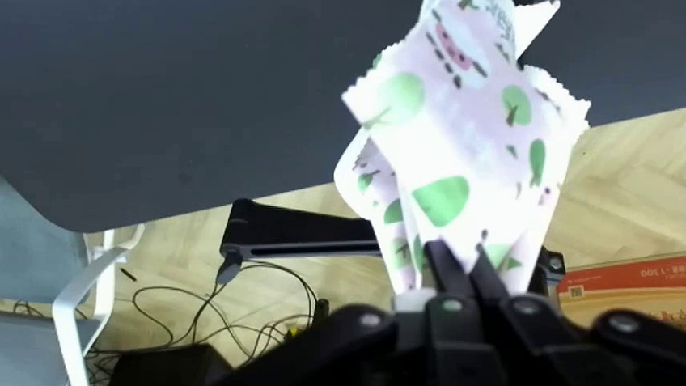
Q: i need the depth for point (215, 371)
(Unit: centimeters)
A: I'd estimate 251.7 centimeters.
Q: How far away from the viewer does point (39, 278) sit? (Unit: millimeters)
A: It's roughly 1465 millimeters from the lens.
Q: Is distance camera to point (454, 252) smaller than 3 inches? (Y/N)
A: N
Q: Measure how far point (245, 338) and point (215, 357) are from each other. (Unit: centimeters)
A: My estimate is 17.4 centimeters.
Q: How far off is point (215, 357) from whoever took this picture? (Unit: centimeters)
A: The camera is 255.8 centimeters from point (215, 357).
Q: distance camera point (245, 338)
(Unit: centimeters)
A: About 250.9 centimeters.
